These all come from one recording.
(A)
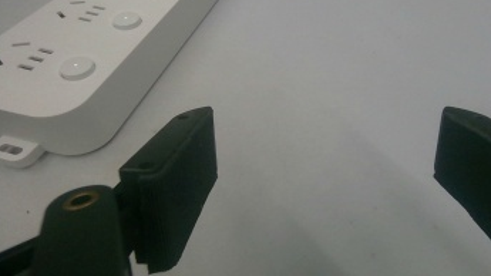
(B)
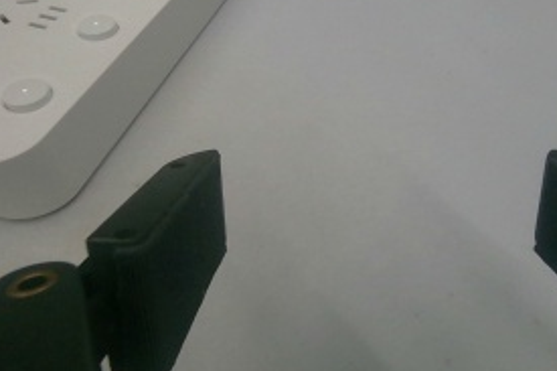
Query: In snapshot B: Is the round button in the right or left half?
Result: left
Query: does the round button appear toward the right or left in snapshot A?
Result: left
